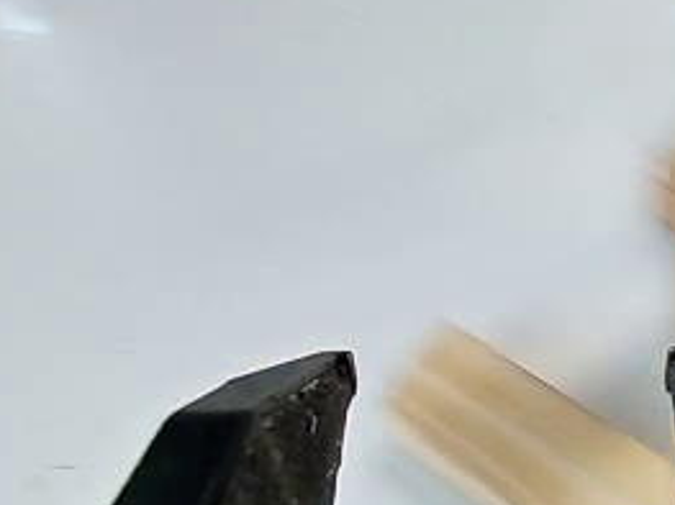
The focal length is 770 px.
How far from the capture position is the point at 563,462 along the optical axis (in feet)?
0.57

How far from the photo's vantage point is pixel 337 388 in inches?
3.81

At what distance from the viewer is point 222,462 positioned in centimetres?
7.0

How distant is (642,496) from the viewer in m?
0.16

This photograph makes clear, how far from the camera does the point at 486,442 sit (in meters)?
0.19
